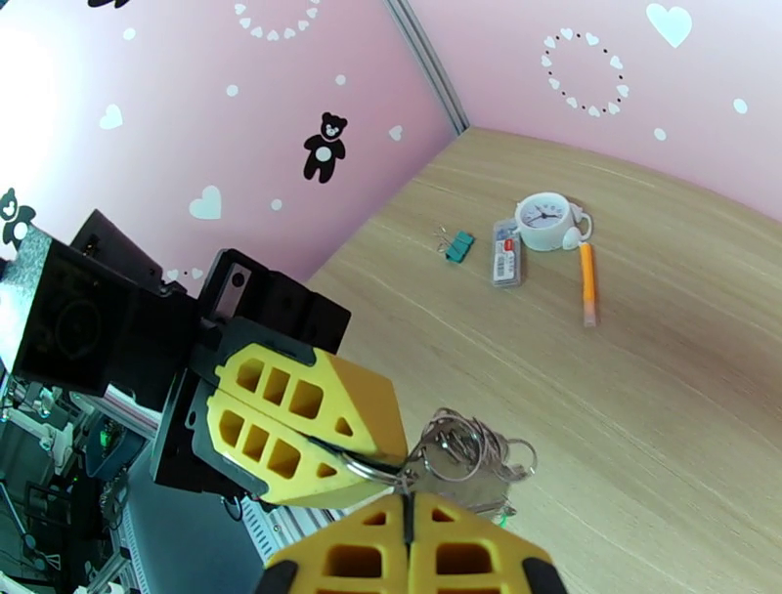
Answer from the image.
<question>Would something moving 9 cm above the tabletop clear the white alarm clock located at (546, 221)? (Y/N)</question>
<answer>Y</answer>
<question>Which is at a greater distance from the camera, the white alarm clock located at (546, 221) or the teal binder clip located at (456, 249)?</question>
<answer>The teal binder clip</answer>
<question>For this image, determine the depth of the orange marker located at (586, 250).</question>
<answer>53.0 cm</answer>
